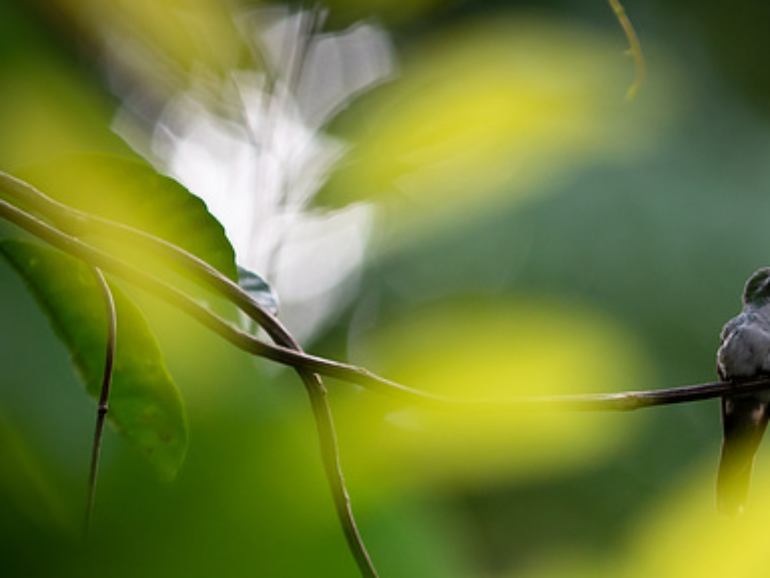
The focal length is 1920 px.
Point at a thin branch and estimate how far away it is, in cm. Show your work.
Position in the image: (103, 390)
Endpoints: (85, 534), (99, 267)
Size in pixels = √((99 − 85)² + (534 − 267)²) = 267 px
Actual size ≈ 8.2 cm
Depth = focal length × actual size ÷ size in pixels = 1920 × 8.2 ÷ 267 = 59.0 cm
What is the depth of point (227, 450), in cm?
50.4
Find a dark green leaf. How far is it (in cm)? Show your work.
Position in the image: (87, 348)
Endpoints: (23, 239), (183, 458)
Size in pixels = √((183 − 23)² + (458 − 239)²) = 271 px
Actual size ≈ 8.9 cm
Depth = focal length × actual size ÷ size in pixels = 1920 × 8.9 ÷ 271 = 63.1 cm
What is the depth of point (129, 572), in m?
0.492
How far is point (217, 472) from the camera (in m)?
0.500
